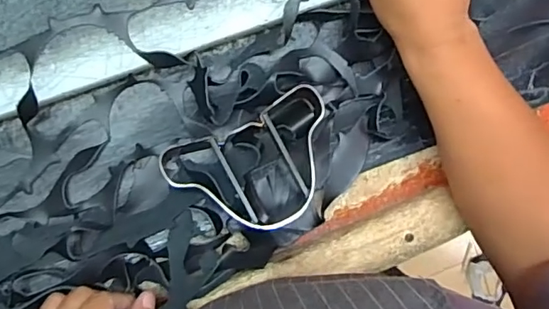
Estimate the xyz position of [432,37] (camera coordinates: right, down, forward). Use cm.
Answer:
(11.6, -8.6, 38.7)

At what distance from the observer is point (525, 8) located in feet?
1.598

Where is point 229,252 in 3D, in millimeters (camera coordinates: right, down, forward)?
(-35, 77, 404)

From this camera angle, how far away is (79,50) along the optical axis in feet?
1.285

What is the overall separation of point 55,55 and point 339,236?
27.0cm

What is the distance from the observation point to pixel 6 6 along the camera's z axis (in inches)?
14.95

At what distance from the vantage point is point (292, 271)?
1.354ft

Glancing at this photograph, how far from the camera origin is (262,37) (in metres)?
0.442

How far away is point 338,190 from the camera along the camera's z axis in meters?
0.441

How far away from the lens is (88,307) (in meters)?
0.369

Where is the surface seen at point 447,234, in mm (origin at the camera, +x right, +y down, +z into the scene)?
(144, 67, 437)

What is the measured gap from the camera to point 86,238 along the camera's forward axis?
1.377 feet

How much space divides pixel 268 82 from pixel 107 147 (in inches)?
5.79

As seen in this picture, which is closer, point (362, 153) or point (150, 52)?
point (150, 52)

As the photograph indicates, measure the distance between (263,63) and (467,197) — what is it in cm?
20.1

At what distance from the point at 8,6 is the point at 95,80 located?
83 millimetres

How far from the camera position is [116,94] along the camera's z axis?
16.99 inches

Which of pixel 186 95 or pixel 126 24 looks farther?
pixel 186 95

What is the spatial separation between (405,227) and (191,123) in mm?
200

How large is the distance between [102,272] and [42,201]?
0.080m
